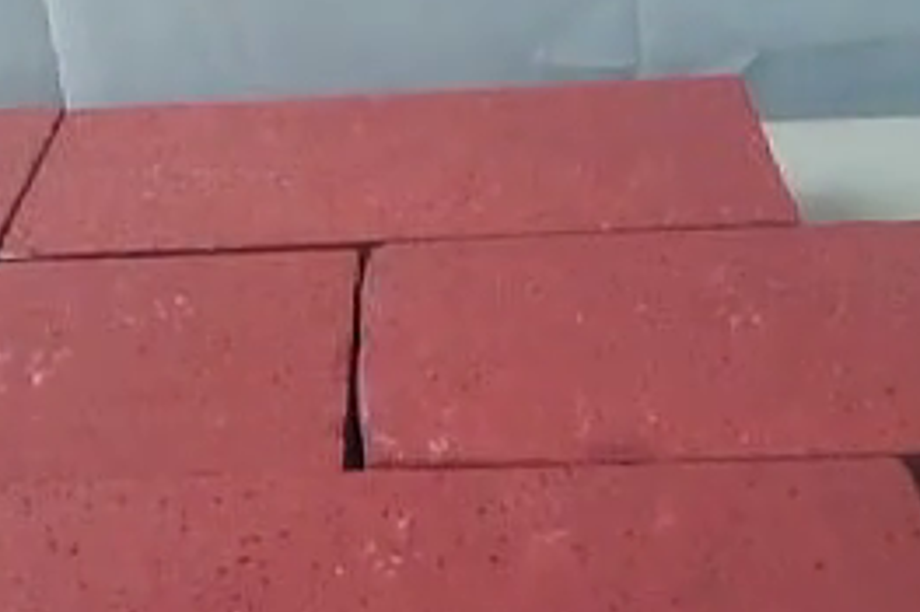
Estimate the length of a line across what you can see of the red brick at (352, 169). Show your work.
Actual size ~ 23.1 cm
Endpoints: (33, 185), (767, 149)
Size in pixels = sqrt((767 - 33)**2 + (185 - 149)**2) = 735 px
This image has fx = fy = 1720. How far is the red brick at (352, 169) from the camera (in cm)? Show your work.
Distance from the camera = focal length * actual size / size in pixels = 1720 * 23.1 / 735 = 54.1 cm
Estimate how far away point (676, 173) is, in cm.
52.6
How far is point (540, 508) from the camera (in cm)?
37.8
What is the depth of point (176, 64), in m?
0.711
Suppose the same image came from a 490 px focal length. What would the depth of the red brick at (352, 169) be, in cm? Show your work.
Distance from the camera = focal length * actual size / size in pixels = 490 * 23.1 / 735 = 15.4 cm
